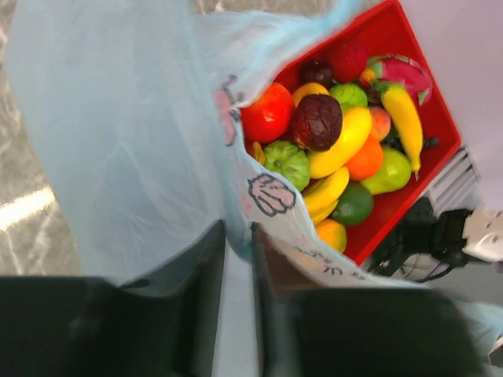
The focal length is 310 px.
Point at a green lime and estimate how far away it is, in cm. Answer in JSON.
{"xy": [355, 204], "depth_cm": 45.2}
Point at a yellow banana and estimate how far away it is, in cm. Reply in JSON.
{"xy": [397, 101], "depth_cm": 44.2}
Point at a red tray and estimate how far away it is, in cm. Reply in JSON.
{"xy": [383, 27], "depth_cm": 52.2}
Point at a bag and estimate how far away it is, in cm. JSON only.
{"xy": [104, 137], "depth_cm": 34.9}
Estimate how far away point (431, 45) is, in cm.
64.5
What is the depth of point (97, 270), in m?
0.349
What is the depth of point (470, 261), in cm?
45.0
